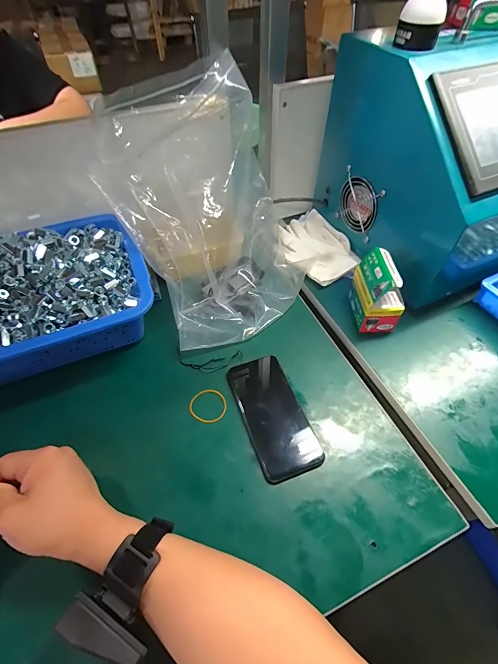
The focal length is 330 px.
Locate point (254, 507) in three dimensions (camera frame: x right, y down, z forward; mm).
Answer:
(6, 186, 347)

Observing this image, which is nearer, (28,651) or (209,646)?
(209,646)

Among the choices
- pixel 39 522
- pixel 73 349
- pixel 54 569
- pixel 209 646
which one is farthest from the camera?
pixel 73 349

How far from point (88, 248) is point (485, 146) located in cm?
51.6

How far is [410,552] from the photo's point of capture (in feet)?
1.068

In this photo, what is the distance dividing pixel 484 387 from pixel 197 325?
39.9 cm

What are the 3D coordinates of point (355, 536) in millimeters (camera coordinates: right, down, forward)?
(108, 208, 333)

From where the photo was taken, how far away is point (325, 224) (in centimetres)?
62.1

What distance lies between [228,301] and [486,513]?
15.82 inches

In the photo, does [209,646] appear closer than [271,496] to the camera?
Yes

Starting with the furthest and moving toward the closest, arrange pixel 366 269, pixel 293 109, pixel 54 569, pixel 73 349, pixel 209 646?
pixel 293 109
pixel 366 269
pixel 73 349
pixel 54 569
pixel 209 646

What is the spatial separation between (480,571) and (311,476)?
0.857 m

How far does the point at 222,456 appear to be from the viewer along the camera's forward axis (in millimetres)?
378

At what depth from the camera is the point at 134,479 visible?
0.368 metres

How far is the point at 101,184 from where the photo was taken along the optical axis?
1.510ft

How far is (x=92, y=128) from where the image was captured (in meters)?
0.397

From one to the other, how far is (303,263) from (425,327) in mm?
212

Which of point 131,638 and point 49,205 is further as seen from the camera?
point 49,205

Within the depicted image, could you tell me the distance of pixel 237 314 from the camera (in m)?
0.477

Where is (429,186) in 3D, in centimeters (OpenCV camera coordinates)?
(23.6, -19.0, 42.7)

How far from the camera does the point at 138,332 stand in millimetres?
463

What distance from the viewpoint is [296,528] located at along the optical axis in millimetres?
338

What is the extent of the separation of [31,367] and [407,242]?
559 mm
